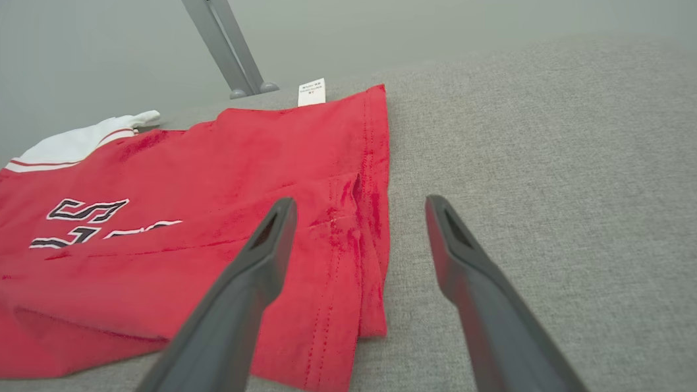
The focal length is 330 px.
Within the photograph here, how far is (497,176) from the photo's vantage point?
0.20 metres

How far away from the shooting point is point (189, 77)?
679 mm

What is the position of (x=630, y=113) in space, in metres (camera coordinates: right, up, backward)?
(0.199, 0.058, -0.220)

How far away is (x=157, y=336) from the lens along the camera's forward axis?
0.16 m

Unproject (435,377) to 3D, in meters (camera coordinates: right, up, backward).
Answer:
(0.037, -0.077, -0.141)

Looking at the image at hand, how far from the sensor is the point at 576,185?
0.618 ft

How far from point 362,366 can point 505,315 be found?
0.333 feet

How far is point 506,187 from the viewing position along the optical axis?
7.77 inches

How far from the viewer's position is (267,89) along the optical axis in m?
0.69

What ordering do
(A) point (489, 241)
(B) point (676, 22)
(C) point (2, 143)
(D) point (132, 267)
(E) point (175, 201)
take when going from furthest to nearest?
(C) point (2, 143) → (B) point (676, 22) → (E) point (175, 201) → (D) point (132, 267) → (A) point (489, 241)

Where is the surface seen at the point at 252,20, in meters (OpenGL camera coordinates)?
(-0.180, 0.329, -0.593)

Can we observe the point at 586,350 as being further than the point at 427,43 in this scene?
No

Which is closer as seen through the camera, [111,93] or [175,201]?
[175,201]

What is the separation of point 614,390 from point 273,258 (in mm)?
143

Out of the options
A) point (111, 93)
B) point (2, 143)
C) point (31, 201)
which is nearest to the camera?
point (31, 201)

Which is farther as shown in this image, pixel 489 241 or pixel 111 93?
pixel 111 93

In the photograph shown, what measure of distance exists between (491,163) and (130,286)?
23.0cm

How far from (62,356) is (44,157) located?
287 mm

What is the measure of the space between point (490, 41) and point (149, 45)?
0.67 m

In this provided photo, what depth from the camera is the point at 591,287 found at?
0.493ft

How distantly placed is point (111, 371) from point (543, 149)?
0.29m

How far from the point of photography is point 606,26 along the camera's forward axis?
58.2cm

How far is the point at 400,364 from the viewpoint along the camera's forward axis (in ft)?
0.48
